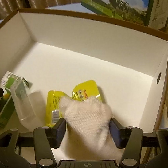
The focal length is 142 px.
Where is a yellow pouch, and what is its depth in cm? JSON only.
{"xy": [86, 90], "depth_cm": 26.2}
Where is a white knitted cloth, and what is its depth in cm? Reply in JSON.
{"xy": [88, 123], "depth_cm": 12.2}
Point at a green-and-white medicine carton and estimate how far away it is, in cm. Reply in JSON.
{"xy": [0, 107], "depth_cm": 25.3}
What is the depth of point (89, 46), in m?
0.307
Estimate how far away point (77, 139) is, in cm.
12.3
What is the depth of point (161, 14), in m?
0.297
